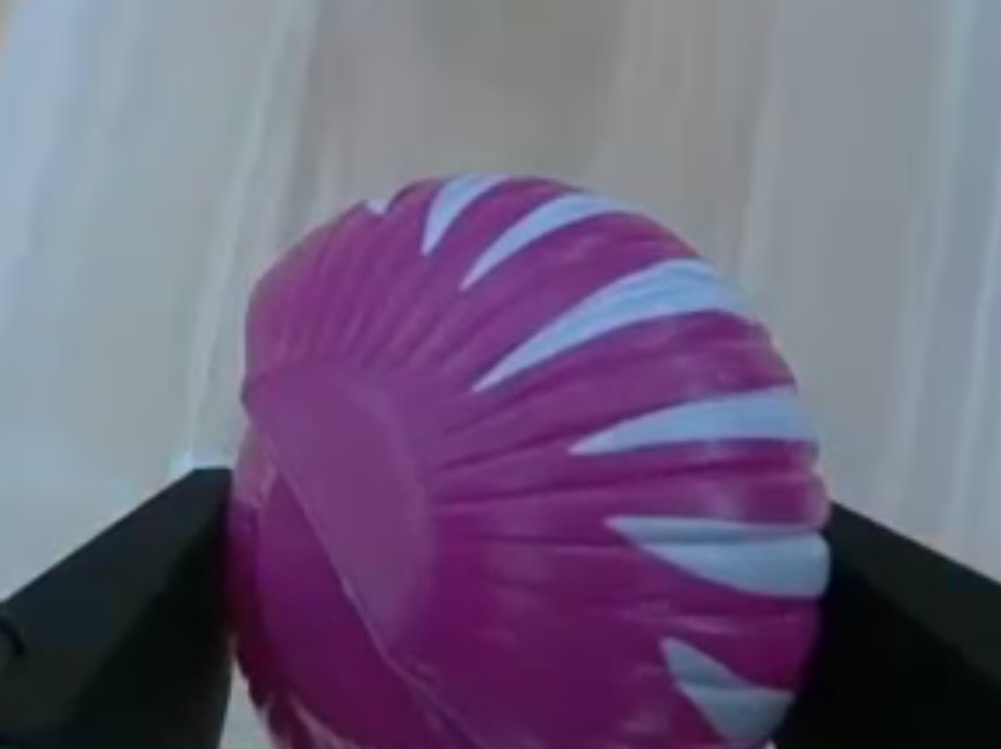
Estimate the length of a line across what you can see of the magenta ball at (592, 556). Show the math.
Real span ≈ 4.4 cm
Endpoints: (234, 529), (824, 574)
Apparent span = √((824 − 234)² + (574 − 529)²) = 592 px
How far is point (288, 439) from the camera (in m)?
0.087
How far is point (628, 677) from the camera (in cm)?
7.4
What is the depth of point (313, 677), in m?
0.082
